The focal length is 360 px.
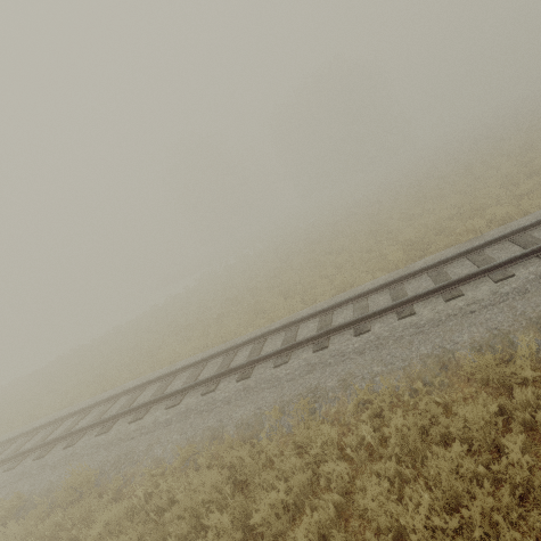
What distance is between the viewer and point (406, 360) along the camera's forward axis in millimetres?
7004

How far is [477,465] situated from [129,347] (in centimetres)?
2057

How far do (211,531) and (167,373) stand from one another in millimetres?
6821

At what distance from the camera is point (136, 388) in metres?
12.9

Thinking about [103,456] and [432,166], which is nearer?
[103,456]

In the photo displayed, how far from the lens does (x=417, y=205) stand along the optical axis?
19.3 metres

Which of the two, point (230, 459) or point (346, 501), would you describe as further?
point (230, 459)

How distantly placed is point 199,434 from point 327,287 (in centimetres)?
743

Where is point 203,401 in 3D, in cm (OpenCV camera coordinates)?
(-165, 324, 960)

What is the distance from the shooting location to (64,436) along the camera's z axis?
11957 mm

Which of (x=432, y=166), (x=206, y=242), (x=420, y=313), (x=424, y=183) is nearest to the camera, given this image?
(x=420, y=313)

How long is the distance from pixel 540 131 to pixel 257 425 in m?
24.6

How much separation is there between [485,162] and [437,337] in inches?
709

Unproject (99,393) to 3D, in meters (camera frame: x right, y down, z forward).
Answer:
(-7.05, 5.03, 16.21)

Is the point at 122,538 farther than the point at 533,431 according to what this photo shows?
Yes

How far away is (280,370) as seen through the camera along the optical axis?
8925 millimetres

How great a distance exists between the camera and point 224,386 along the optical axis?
969cm

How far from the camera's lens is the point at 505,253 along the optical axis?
843cm

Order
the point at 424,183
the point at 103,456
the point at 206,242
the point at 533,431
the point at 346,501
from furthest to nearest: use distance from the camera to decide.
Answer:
the point at 206,242, the point at 424,183, the point at 103,456, the point at 346,501, the point at 533,431
